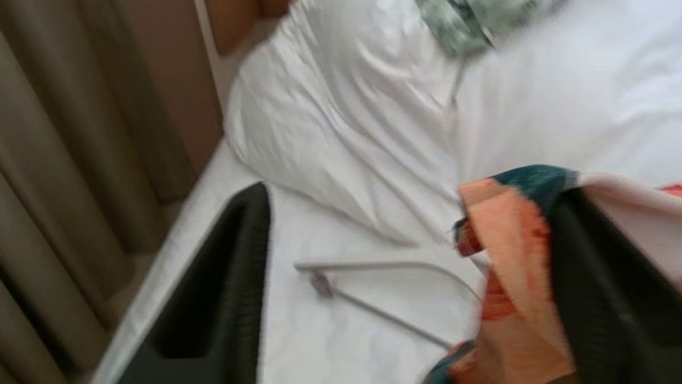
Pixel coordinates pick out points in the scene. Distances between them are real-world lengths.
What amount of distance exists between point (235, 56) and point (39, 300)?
75.4cm

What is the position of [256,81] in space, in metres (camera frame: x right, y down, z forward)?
(-0.166, -0.218, 1.064)

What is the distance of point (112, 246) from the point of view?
155.2 centimetres

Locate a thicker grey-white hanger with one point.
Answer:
[384,261]

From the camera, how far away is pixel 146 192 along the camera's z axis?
167.6cm

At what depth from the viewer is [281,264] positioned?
895 mm

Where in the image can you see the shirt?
(525, 309)

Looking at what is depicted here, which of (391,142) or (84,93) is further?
(84,93)

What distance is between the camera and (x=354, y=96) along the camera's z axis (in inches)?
34.97

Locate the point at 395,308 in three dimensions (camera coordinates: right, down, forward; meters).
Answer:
(0.083, 0.175, 0.794)

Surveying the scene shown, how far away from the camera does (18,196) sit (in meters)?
1.277

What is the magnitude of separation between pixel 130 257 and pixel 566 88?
1.372m

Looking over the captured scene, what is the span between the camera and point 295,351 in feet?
2.469

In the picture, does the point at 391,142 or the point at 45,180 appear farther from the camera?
the point at 45,180

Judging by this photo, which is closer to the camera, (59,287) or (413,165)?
(413,165)

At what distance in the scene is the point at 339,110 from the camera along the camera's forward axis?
931mm

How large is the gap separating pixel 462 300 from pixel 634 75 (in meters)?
0.412

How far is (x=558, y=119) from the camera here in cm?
75.8

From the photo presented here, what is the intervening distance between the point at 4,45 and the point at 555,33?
1.259m
